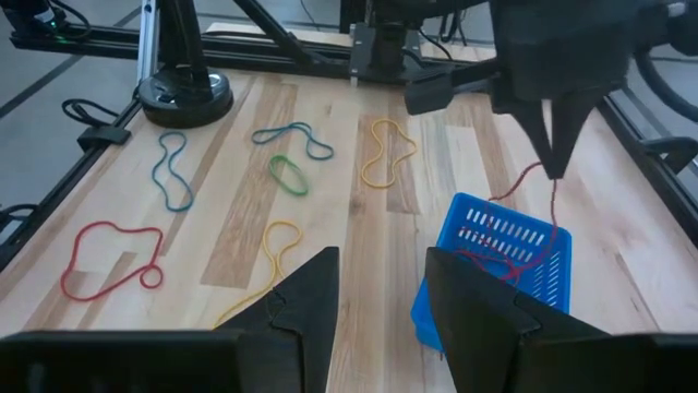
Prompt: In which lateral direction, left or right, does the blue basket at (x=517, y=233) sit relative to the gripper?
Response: right

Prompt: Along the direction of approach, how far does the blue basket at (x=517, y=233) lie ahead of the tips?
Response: 22.4 cm

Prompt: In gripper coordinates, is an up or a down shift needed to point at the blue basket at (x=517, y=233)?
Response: down

